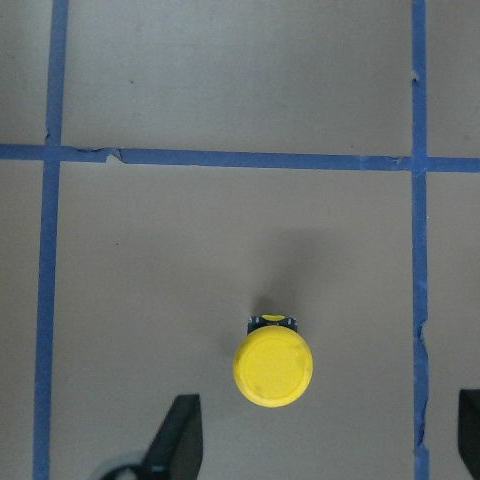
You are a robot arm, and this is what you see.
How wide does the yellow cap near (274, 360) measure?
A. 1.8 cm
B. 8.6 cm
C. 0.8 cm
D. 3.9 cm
D
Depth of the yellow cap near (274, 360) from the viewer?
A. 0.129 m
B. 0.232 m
B
